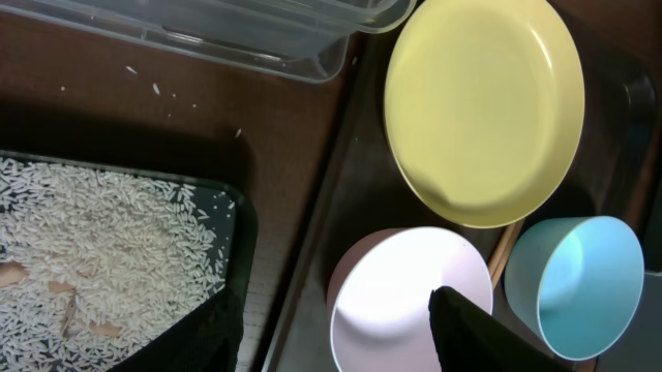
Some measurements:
Can you tell how far the black tray located at (x=368, y=203) is from the camera? A rough figure will do.
0.25 meters.
What's the lateral misalignment of the black tray located at (x=368, y=203) relative to the jaws? A rough figure will do.
Right by 0.03 meters.
